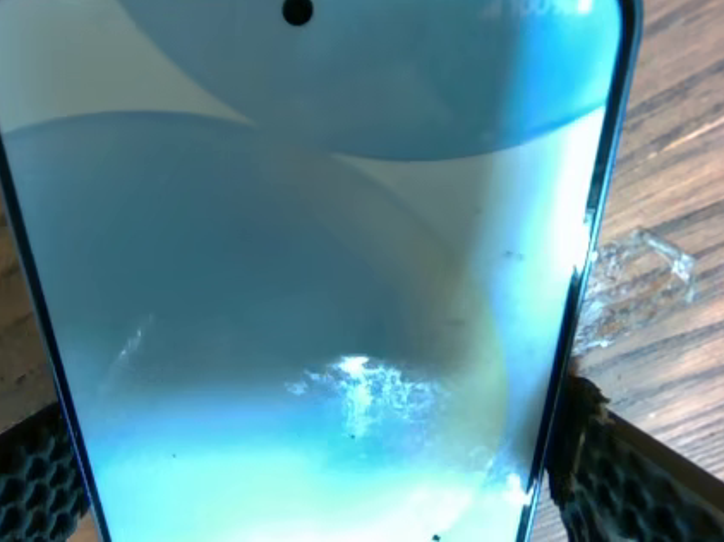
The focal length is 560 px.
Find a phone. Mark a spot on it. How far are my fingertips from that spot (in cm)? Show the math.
Where the fingertips would meet: pixel (296, 431), depth ≈ 9.5 cm
Phone: pixel (302, 131), depth ≈ 6.4 cm
Ahead = object depth − fingertip depth = 6.4 − 9.5 = -3.1 cm
Right of the fingertips ≈ 0.1 cm
Down from the fingertips ≈ -4.6 cm
Total distance = √(ahead² + right² + down²) = √((-3.1)² + 0.1² + (-4.6)²) = 5.5 cm
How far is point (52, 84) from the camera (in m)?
0.063
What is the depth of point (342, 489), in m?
0.088
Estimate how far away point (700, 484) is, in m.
0.064
